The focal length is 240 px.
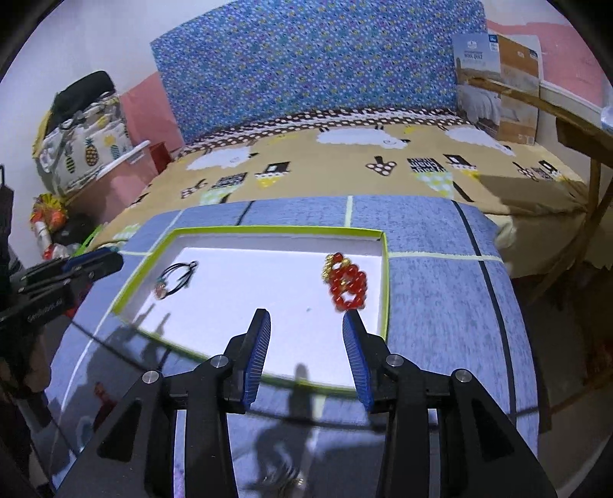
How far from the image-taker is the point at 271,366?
17.4cm

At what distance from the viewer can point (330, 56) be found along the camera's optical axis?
0.87 meters

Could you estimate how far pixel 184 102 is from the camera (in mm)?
1069

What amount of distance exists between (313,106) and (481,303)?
1.26 m

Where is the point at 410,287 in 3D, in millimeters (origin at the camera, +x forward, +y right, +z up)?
(203, 98, -28)

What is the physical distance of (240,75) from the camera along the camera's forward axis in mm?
968

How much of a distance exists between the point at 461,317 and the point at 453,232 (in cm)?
11.9

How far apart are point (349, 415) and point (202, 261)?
0.800ft

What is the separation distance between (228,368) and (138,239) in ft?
1.40

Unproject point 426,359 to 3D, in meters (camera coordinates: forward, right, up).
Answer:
(0.152, 0.094, -0.079)

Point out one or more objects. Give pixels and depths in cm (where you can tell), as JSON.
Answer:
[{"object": "cardboard box", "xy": [480, 63]}, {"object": "headboard", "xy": [307, 65], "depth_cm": 92.0}, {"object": "red bead bracelet", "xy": [348, 284]}, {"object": "patterned bedspread", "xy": [345, 169], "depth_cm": 57.4}, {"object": "cord bracelet", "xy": [174, 278]}, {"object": "green-rimmed white tray", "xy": [384, 276]}]

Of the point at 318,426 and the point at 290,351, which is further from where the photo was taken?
the point at 290,351

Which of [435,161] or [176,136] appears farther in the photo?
[176,136]

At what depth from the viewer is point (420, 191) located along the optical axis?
43.9 cm

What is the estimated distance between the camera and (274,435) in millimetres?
131

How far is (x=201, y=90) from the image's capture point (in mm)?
1021

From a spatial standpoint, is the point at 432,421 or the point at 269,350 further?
the point at 269,350

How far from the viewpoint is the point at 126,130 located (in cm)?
80.0
